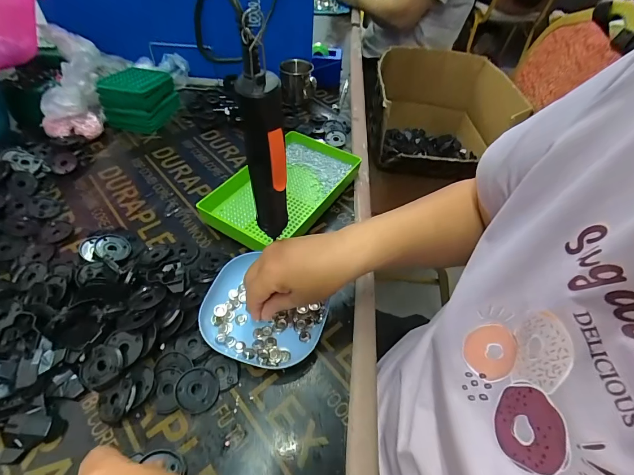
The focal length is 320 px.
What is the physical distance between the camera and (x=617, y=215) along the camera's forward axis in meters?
0.186

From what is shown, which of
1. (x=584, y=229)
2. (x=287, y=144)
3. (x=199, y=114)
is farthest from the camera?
(x=199, y=114)

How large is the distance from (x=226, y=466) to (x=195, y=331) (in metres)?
0.139

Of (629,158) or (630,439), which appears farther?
(629,158)

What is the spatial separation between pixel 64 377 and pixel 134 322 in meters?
0.081

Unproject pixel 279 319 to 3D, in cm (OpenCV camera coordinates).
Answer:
(-4.7, 10.1, 38.0)

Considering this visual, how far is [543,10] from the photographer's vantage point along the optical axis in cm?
217.8

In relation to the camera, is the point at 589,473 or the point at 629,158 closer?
the point at 589,473

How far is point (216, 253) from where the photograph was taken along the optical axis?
44.0 centimetres

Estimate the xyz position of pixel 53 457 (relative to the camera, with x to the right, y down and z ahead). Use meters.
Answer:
(-0.248, 0.208, 0.279)

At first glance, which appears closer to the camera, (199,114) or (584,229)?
(584,229)

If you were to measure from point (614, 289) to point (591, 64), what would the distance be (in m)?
0.738

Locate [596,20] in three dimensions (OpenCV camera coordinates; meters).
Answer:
(0.566, -0.440, 0.702)

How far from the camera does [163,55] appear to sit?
2.372ft

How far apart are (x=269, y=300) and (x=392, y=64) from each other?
83.5cm

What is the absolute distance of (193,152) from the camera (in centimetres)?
60.0

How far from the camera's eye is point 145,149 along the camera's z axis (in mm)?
597

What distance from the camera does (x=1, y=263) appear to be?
40.3 cm

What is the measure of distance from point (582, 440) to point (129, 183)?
611mm

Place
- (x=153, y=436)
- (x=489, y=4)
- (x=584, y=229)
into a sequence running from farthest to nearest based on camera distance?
(x=489, y=4)
(x=153, y=436)
(x=584, y=229)

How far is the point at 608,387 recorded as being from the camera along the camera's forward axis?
6.38 inches

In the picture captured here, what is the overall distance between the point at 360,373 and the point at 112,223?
416mm

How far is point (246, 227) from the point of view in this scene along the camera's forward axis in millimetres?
473
